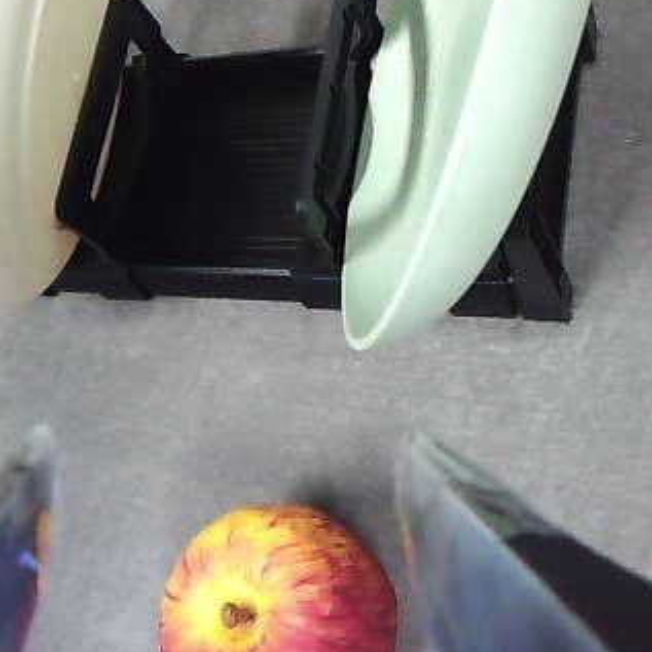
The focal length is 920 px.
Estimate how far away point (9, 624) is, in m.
0.112
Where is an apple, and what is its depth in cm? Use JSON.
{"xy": [276, 607], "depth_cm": 27.1}
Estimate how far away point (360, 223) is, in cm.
35.4
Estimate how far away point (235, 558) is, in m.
0.282
